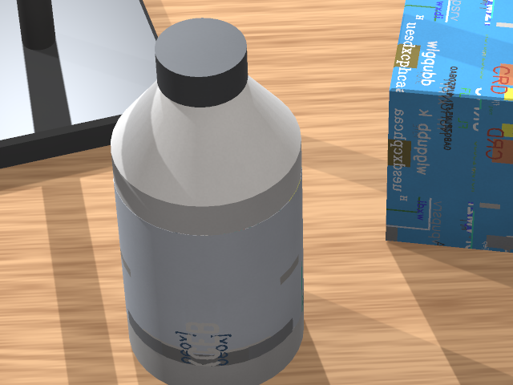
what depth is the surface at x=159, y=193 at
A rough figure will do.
About 69 cm.

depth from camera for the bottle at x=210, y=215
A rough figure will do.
About 69 cm.

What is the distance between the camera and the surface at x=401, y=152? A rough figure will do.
About 78 cm.

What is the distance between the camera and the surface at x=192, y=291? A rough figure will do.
About 72 cm.

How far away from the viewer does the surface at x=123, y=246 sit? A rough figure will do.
About 73 cm.

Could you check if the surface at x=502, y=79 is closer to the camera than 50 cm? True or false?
False.

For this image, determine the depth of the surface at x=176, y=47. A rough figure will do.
About 69 cm.

